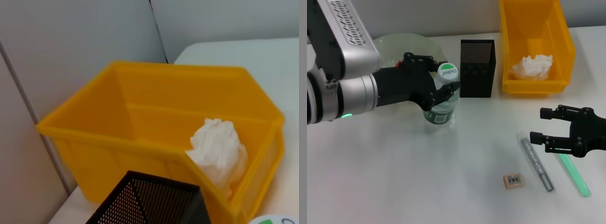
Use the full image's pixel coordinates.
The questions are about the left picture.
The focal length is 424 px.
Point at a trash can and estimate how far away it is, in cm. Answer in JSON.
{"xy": [160, 133], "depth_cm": 54.0}
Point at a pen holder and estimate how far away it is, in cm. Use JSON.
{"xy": [149, 204], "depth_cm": 36.7}
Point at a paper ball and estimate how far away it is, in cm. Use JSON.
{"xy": [217, 148], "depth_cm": 42.7}
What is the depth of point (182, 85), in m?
0.487
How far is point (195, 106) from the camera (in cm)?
49.2
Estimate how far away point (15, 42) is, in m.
0.468
